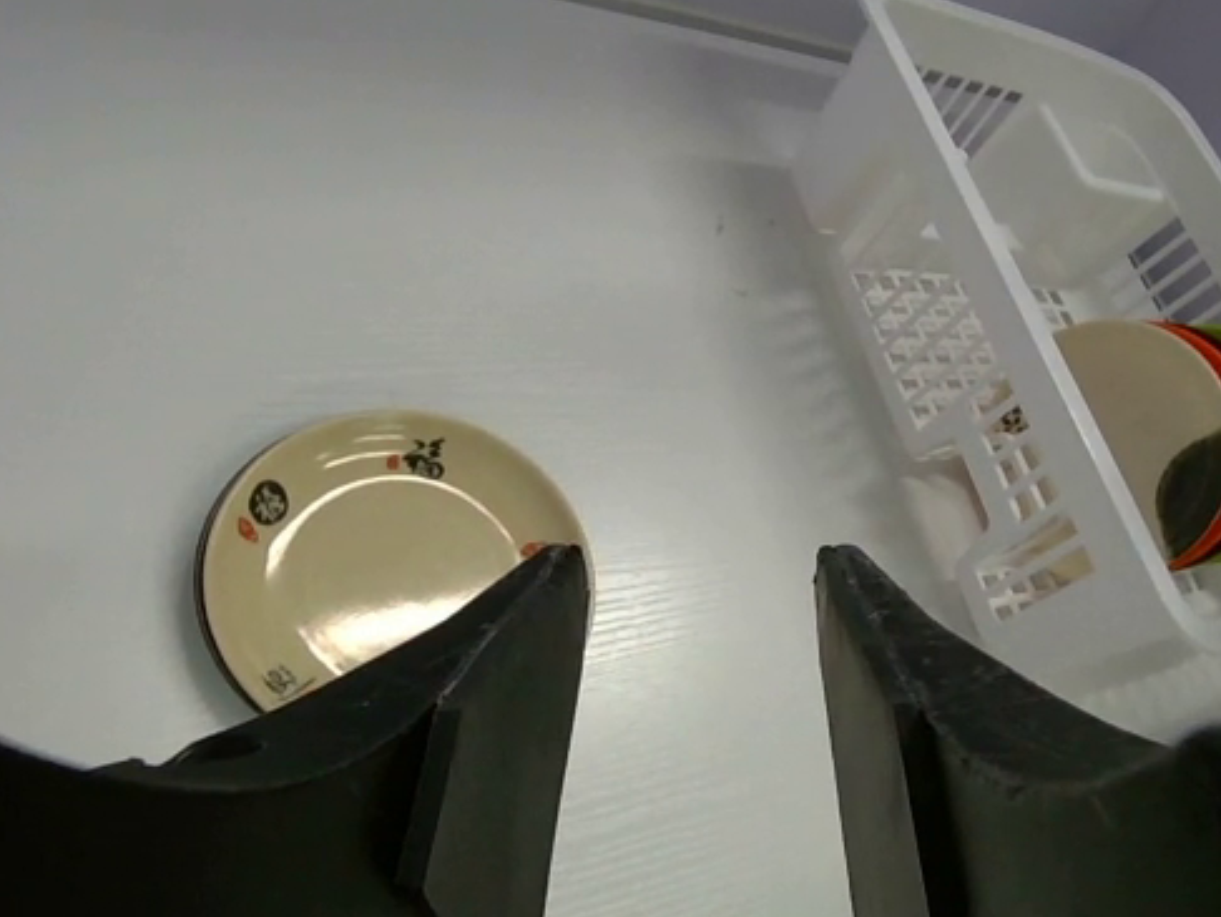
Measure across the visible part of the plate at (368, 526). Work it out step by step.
Physical size ≈ 14.4 cm
Opposite edges: (200, 614), (521, 452)
Size in pixels = sqrt((521 - 200)^2 + (614 - 452)^2) = 360 px
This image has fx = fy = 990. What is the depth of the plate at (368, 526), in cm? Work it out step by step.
Depth = focal length * physical size / size in pixels = 990 * 14.4 / 360 = 39.6 cm
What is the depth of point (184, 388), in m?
0.40
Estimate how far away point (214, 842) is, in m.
0.05
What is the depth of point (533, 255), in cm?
53.2
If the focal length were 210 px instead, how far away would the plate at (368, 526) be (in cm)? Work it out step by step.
Depth = focal length * physical size / size in pixels = 210 * 14.4 / 360 = 8.4 cm
